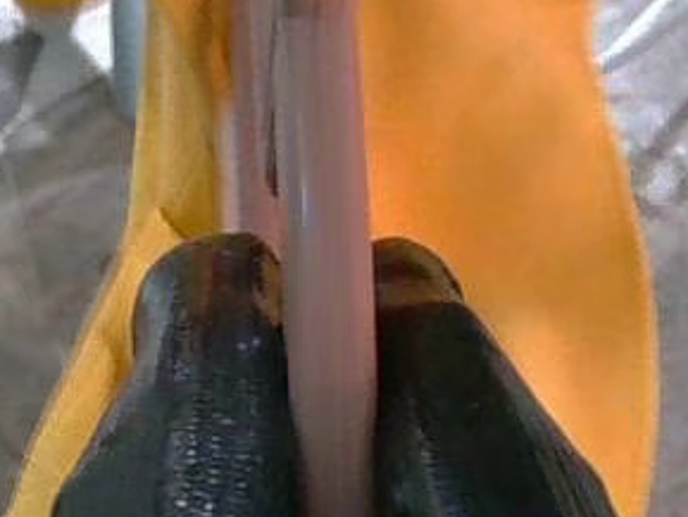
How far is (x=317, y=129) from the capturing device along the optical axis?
72 mm

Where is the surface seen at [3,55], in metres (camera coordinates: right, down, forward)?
(-0.409, -0.243, 1.142)

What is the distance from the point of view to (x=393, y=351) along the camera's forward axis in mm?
70

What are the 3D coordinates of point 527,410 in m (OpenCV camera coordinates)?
(0.012, 0.010, 0.066)

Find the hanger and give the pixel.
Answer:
(322, 170)

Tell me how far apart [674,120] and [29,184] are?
2.562ft

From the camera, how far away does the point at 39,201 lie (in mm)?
1021

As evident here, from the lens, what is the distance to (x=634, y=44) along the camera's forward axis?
1.023 meters

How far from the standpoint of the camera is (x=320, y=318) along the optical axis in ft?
0.222

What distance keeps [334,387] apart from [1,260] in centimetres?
97.0

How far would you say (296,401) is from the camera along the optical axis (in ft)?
0.215

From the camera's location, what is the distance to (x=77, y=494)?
0.059 metres

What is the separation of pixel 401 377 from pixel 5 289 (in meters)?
0.949

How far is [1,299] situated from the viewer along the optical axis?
94.5 centimetres

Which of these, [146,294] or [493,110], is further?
[493,110]
